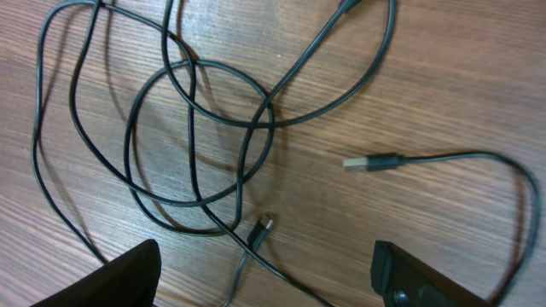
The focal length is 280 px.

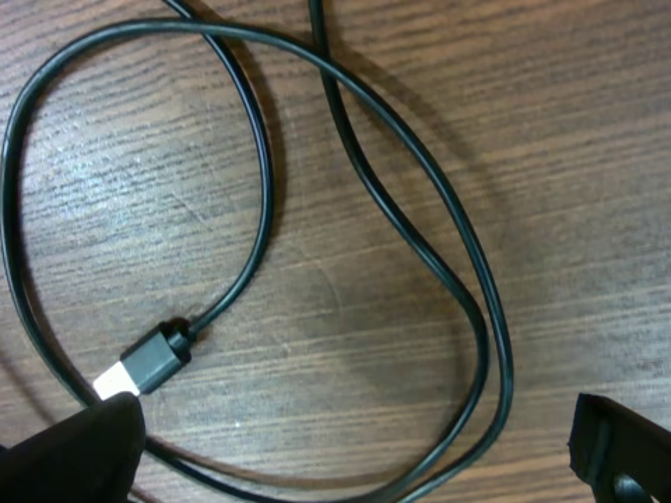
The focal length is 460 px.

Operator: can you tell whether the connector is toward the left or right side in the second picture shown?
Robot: left
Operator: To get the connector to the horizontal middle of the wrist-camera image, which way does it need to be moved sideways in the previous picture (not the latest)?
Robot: left
